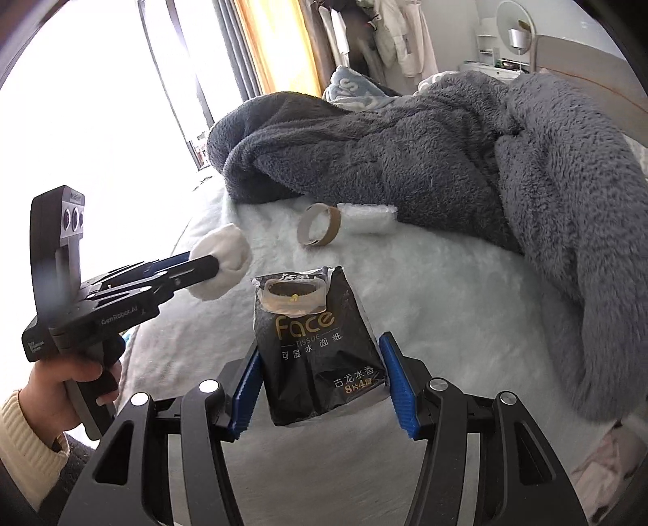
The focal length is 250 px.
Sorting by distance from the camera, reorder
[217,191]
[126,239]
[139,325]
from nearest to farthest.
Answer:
1. [139,325]
2. [217,191]
3. [126,239]

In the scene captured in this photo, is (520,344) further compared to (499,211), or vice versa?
(499,211)

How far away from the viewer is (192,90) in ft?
5.27

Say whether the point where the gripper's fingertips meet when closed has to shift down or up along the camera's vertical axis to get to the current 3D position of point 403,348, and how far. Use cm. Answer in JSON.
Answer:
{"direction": "down", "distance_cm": 2.1}

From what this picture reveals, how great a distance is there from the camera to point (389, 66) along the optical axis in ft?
4.62

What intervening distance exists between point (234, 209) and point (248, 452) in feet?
1.18

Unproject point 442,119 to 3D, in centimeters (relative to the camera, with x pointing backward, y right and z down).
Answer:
(-26.6, 16.4, -21.2)

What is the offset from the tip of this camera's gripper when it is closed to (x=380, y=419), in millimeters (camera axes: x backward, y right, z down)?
(-12, 37, 60)

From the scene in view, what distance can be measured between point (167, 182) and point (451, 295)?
2.13 meters

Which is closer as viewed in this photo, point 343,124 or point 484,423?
point 484,423

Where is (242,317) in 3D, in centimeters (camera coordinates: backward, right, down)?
(-22.4, -7.6, 4.2)

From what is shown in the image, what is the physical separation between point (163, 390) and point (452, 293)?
28.1 centimetres

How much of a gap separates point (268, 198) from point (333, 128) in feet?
0.52

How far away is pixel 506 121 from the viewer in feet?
0.61

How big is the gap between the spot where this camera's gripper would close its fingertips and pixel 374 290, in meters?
0.11

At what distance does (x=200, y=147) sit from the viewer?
2076 mm

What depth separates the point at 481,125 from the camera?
24.8cm

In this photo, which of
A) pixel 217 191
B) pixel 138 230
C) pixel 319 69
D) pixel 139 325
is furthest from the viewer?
pixel 319 69

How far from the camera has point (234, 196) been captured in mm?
395

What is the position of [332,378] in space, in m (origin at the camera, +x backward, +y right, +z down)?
(-0.094, 0.004, 0.043)

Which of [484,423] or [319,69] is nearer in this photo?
[484,423]

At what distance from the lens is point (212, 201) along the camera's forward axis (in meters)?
0.47

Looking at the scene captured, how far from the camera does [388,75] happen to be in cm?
146.2

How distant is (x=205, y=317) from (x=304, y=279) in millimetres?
163

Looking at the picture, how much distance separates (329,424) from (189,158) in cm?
257.7

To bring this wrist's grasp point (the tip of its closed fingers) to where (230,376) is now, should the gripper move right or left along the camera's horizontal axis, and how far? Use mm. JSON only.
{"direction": "left", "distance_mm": 37}

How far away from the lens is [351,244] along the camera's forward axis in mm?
278
